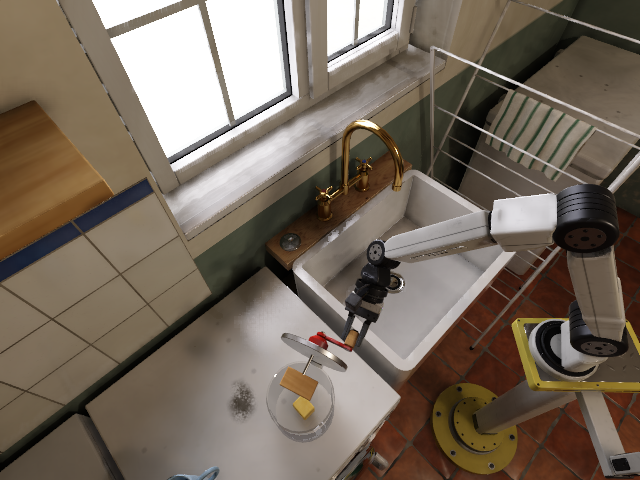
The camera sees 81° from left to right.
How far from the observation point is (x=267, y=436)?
2.977 feet

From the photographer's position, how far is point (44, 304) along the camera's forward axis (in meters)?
0.729

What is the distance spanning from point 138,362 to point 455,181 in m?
1.947

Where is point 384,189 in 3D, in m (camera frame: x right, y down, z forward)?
(0.223, -0.175, 1.295)

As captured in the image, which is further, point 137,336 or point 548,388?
point 137,336

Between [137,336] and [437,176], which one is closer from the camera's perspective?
[137,336]

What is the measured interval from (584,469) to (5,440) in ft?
6.660

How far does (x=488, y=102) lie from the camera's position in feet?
6.101

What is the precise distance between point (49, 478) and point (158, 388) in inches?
11.25

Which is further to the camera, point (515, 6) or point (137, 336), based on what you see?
point (515, 6)

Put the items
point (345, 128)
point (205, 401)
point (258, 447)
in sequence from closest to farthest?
point (258, 447)
point (205, 401)
point (345, 128)

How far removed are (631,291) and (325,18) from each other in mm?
2161

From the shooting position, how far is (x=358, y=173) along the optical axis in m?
1.225

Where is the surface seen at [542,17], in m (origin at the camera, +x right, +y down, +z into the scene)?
(1.009, -1.009, 1.696)

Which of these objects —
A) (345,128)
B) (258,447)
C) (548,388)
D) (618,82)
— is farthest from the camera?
(618,82)

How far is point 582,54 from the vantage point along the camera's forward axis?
1.846 metres

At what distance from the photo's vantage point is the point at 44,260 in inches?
26.54

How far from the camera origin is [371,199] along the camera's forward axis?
50.14 inches

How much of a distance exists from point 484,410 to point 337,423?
84.0 centimetres

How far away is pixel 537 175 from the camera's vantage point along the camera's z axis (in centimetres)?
162.4

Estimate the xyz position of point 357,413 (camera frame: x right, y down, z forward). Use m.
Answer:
(0.093, 0.432, 0.932)

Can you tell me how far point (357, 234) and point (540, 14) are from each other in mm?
1348

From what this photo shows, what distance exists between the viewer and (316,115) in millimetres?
1140
